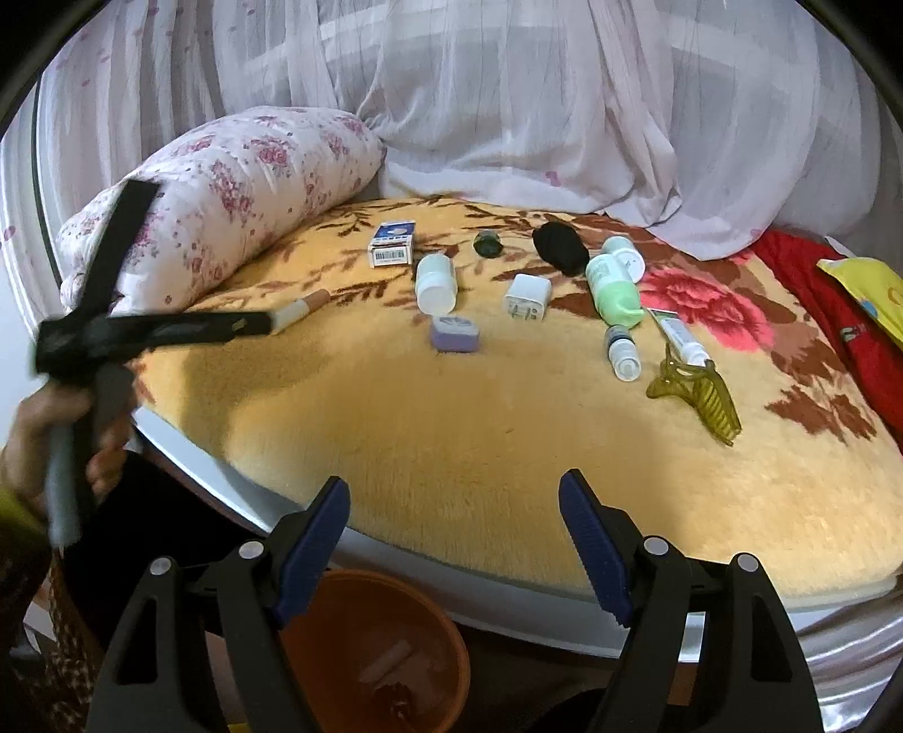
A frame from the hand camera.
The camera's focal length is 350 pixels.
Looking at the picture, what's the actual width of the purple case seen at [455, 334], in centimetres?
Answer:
Close to 3.3 centimetres.
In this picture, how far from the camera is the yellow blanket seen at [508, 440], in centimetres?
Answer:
17.6 centimetres, roughly.
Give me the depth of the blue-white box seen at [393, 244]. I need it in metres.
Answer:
Depth: 0.375 metres.
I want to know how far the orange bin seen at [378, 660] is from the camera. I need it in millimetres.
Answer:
Estimated at 422 millimetres.
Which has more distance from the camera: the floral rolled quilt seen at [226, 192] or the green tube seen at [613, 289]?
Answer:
The floral rolled quilt is farther.
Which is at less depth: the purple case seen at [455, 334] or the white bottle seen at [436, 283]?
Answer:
That would be the purple case.
